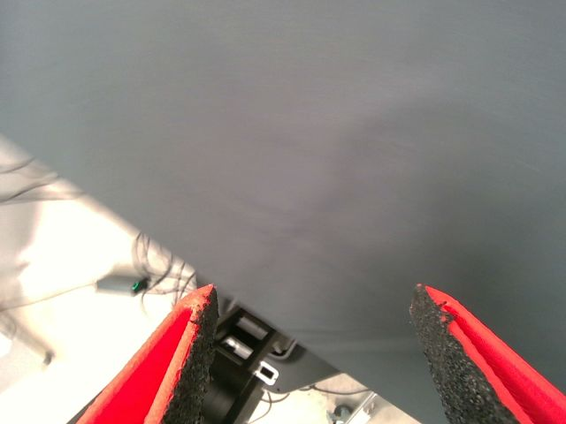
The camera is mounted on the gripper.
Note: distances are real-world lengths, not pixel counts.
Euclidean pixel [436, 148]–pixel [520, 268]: 3.1 inches
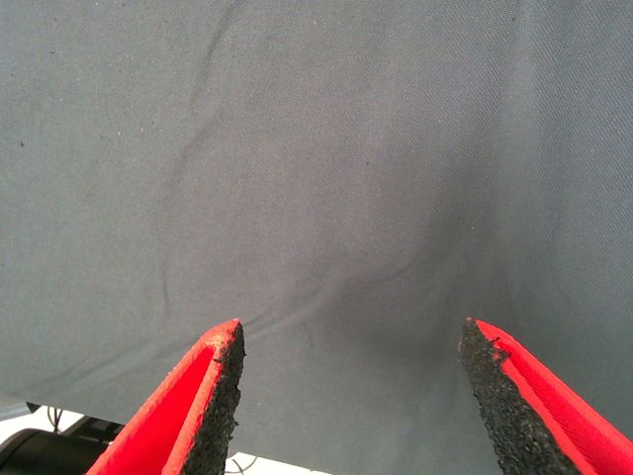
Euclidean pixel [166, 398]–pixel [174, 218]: 5.1 inches
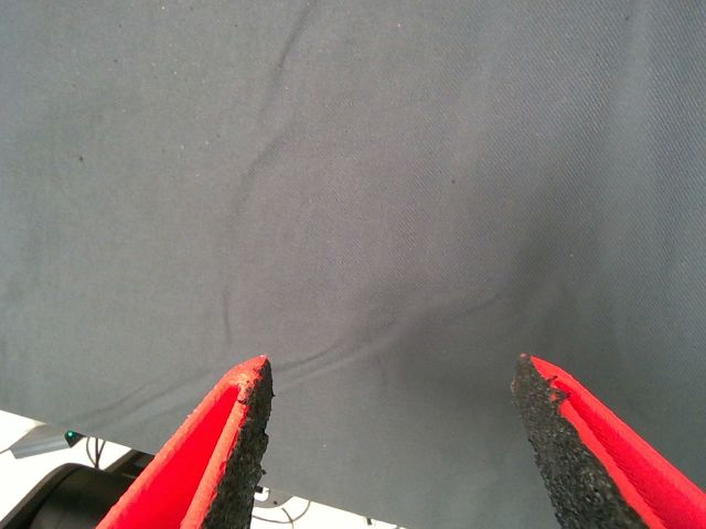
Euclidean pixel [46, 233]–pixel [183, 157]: 3.2 inches
